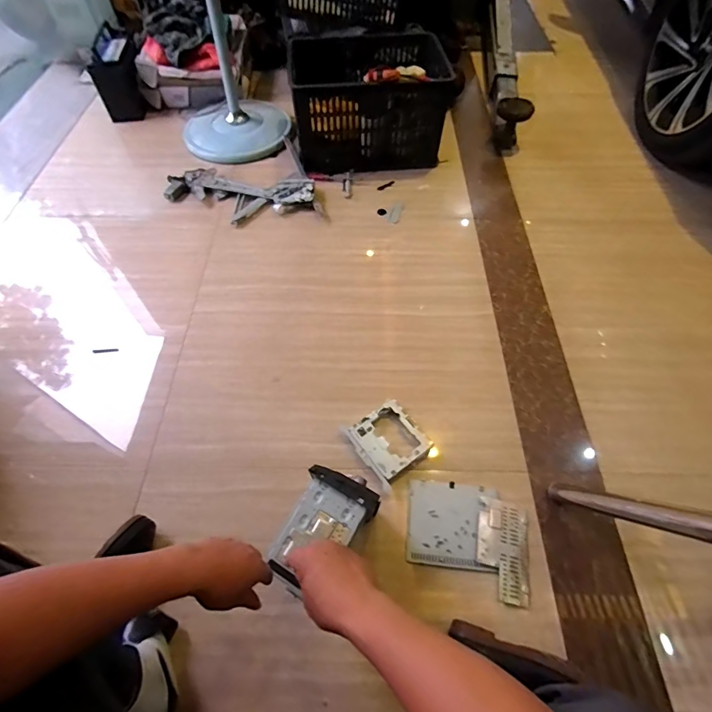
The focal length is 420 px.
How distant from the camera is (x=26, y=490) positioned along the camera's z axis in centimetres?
85.6

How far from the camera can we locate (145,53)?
5.829ft

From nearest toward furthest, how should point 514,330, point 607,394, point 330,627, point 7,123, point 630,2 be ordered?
point 330,627, point 607,394, point 514,330, point 7,123, point 630,2

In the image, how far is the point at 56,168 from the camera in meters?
1.438

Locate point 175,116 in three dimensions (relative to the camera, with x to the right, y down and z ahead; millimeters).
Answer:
(-774, -1029, 1792)

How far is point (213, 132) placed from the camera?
64.64 inches

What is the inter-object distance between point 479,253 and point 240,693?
1176 millimetres

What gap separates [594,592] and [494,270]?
0.816 m

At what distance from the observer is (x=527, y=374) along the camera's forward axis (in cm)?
101.3

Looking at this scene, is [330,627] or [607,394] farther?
[607,394]

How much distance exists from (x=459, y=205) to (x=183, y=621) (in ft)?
4.311

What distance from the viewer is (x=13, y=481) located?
0.863 meters

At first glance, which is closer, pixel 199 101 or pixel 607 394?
pixel 607 394

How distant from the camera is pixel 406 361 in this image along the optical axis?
103.2 cm

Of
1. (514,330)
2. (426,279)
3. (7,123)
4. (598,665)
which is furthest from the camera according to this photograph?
(7,123)

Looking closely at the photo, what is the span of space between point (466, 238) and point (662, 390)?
2.169 ft

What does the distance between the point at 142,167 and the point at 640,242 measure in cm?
174.2

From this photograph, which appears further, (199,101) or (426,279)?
(199,101)

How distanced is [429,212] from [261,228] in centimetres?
54.5

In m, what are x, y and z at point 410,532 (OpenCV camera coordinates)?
(0.106, 0.346, 0.817)

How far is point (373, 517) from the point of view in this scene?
827 millimetres

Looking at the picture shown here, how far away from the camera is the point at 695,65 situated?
4.420 ft

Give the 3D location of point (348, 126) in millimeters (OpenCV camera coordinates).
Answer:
(-26, -763, 1391)
